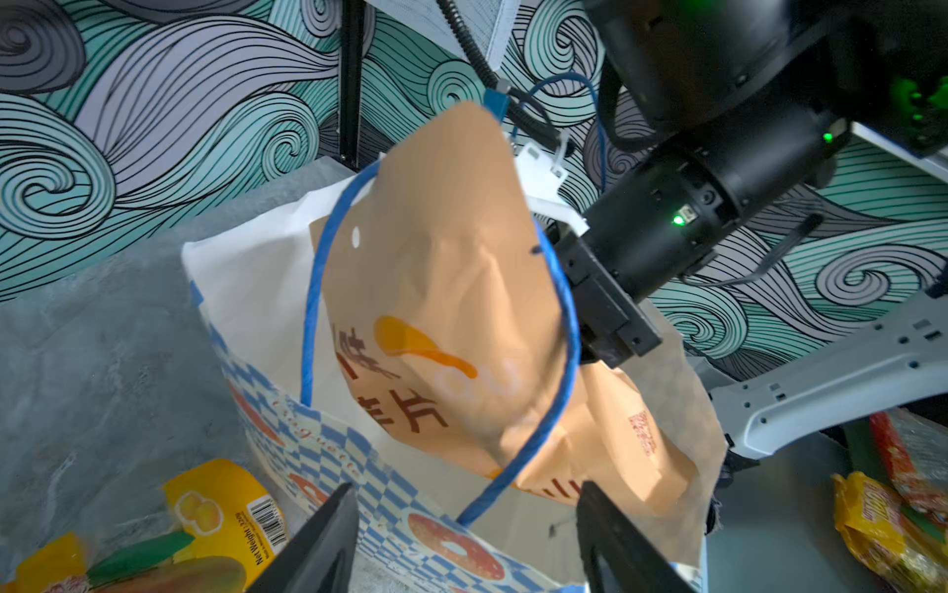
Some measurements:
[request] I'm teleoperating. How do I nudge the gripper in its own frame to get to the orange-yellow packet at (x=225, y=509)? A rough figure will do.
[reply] 0.19 m to the left; 0.17 m down; 0.11 m forward
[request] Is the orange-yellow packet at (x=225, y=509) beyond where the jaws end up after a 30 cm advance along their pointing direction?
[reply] no
